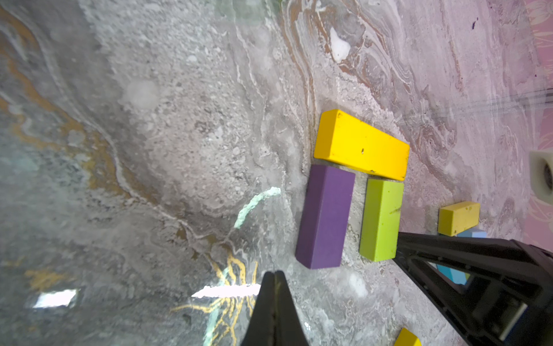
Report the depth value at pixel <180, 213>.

Maybe 9 centimetres.

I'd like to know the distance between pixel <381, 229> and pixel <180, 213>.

Around 14 centimetres.

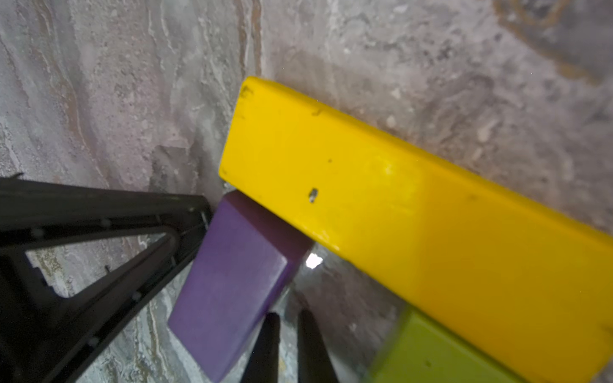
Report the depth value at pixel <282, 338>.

Maybe 11 centimetres.

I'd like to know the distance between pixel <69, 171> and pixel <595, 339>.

Around 21 centimetres.

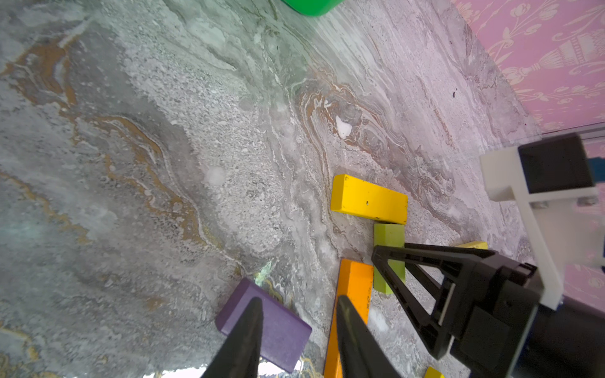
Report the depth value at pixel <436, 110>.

Maybe 30 centimetres.

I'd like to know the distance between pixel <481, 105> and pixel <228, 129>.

Around 48 centimetres.

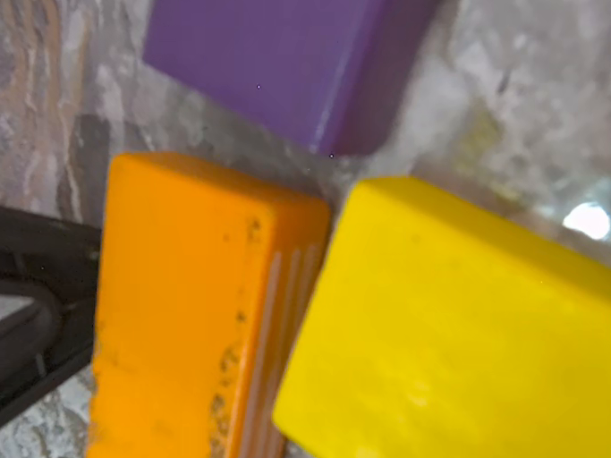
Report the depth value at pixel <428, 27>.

Maybe 7 centimetres.

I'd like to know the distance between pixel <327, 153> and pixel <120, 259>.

Around 4 centimetres.

